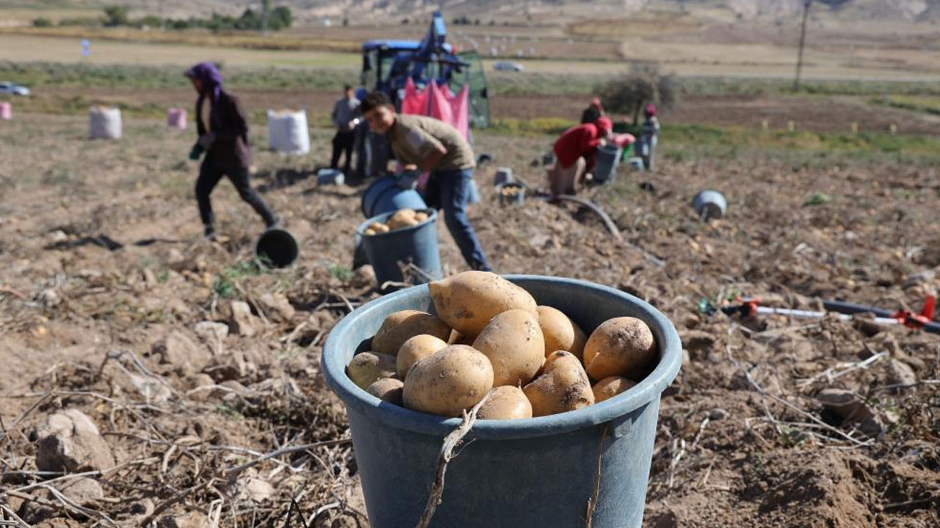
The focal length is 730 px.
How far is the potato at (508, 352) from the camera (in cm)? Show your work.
Opposite edges: (515, 309), (514, 386)
Actual size ≈ 19.4 cm
Size in the image = sqrt((515 - 514)^2 + (386 - 309)^2) = 77 px
Depth = focal length * actual size / size in the image = 730 * 19.4 / 77 = 183.9 cm
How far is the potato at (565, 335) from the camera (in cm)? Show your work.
Opposite edges: (549, 306), (549, 355)
Actual size ≈ 13.8 cm
Size in the image = 355 - 306 = 49 px
Depth = focal length * actual size / size in the image = 730 * 13.8 / 49 = 205.6 cm
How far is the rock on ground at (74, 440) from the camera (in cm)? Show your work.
Opposite edges: (35, 460), (114, 460)
Actual size ≈ 29.4 cm
Size in the image = 114 - 35 = 79 px
Depth = focal length * actual size / size in the image = 730 * 29.4 / 79 = 271.7 cm
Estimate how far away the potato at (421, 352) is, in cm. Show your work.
Opposite edges: (397, 374), (443, 339)
Actual size ≈ 14.7 cm
Size in the image = sqrt((443 - 397)^2 + (374 - 339)^2) = 58 px
Depth = focal length * actual size / size in the image = 730 * 14.7 / 58 = 185.0 cm
